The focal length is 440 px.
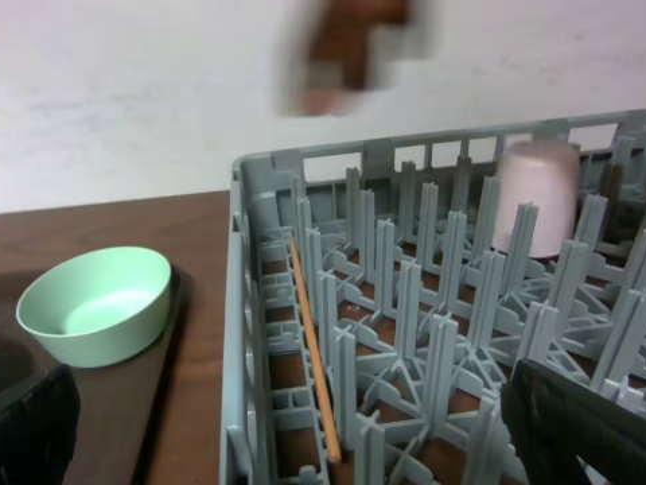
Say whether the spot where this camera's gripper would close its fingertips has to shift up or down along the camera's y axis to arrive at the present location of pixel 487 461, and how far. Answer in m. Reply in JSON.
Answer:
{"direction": "down", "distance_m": 0.078}

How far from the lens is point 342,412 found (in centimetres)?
25.4

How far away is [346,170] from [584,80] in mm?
366

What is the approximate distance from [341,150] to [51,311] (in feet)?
1.022

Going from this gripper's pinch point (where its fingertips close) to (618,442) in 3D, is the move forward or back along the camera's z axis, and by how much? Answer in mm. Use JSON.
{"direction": "back", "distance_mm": 26}

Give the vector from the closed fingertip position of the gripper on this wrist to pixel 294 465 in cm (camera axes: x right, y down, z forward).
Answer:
(-0.9, 9.8, 16.4)

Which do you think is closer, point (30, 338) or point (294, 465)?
point (294, 465)

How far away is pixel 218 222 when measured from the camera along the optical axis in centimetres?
55.7

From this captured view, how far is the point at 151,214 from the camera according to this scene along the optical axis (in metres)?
0.587

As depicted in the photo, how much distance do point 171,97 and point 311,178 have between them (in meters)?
0.213

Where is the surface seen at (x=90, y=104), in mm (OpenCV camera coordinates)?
(-299, -178, 534)

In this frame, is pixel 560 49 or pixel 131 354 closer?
pixel 131 354

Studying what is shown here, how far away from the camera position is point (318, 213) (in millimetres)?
483

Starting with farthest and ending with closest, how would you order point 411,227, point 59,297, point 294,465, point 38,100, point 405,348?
point 38,100
point 411,227
point 59,297
point 405,348
point 294,465

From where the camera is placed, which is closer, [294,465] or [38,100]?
[294,465]

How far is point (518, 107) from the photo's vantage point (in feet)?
1.966

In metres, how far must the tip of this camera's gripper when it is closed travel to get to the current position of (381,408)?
0.209

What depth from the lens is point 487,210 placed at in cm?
39.4

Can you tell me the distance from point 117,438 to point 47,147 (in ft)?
1.442

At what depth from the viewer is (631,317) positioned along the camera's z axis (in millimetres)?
248

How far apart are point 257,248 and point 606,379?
29.7 cm

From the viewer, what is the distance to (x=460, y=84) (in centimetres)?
57.8

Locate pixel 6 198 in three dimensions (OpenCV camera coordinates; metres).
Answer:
(-0.446, -0.062, 0.573)

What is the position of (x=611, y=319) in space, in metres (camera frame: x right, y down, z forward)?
(0.206, 0.055, 0.330)

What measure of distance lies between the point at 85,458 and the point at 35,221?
44.0 cm

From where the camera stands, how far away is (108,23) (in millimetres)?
499

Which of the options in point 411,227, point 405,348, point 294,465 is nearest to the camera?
point 294,465
